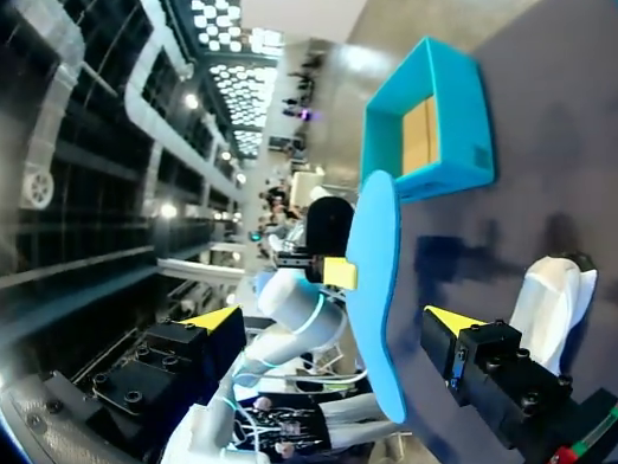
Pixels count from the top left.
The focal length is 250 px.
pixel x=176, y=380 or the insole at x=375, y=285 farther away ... The insole at x=375, y=285
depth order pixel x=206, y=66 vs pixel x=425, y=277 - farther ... Pixel x=206, y=66
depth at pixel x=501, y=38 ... 274 millimeters
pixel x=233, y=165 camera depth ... 7656 millimeters
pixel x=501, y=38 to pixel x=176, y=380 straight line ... 650 millimeters
